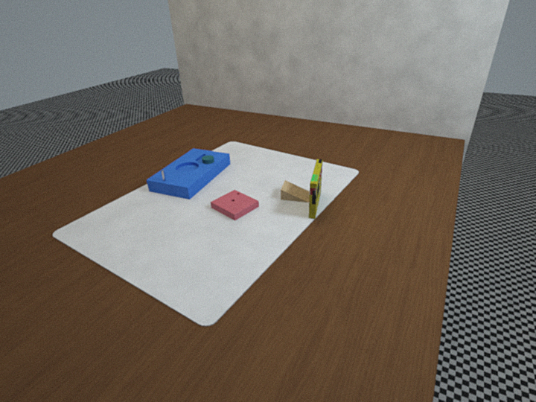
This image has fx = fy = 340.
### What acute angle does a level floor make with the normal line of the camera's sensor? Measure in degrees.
31°.

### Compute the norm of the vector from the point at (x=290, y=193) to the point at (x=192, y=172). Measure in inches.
8.8 in.

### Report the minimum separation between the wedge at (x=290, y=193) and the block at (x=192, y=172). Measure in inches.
6.7 in.

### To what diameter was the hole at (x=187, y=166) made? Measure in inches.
2.0 in.

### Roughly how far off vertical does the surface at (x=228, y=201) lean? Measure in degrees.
89°.

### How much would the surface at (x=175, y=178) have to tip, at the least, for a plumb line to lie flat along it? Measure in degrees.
90°.

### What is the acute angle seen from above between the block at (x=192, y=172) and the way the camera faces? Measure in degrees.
23°.

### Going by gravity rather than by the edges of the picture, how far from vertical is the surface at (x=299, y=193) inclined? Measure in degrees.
68°.

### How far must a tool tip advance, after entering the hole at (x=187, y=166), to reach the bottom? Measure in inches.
0.3 in.

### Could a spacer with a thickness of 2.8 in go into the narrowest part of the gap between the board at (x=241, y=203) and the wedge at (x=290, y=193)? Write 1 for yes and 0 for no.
0

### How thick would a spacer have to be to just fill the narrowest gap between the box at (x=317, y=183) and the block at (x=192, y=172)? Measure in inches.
9.1 in.

